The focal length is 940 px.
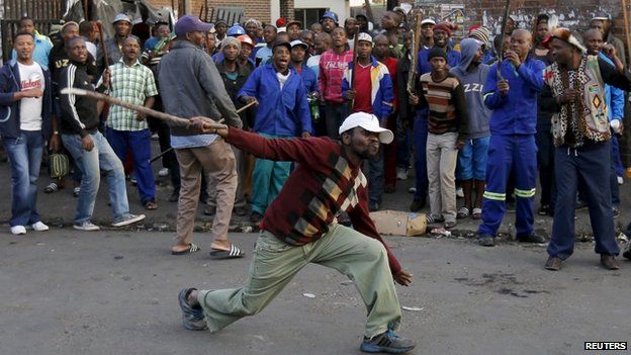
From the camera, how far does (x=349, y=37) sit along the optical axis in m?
12.9

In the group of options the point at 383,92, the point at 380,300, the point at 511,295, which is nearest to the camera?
the point at 380,300

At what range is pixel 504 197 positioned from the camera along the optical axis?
28.3 feet

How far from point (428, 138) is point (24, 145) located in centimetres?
407

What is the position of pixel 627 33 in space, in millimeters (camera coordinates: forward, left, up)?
(9055, -2993, 1378)

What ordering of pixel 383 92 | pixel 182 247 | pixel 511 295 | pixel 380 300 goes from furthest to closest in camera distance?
1. pixel 383 92
2. pixel 182 247
3. pixel 511 295
4. pixel 380 300

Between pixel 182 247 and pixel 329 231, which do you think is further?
pixel 182 247

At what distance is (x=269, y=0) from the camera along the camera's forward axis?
29797 mm

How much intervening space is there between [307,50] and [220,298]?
21.4 ft

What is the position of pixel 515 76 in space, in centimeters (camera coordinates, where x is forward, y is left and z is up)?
(848, -180, 91)

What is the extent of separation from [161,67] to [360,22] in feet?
19.0

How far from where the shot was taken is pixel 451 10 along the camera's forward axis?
12320 millimetres

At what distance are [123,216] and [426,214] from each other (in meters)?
3.15

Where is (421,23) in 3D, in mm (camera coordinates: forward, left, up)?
(11117, -1245, 1810)

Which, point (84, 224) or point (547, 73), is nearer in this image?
point (547, 73)

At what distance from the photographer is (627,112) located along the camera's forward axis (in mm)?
11188

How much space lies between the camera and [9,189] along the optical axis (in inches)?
443

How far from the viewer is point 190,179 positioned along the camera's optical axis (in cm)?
824

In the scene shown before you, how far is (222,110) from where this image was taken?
787 cm

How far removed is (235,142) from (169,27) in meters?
8.63

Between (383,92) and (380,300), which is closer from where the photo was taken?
(380,300)

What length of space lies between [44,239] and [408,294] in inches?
154

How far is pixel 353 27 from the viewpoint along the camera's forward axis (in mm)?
12859
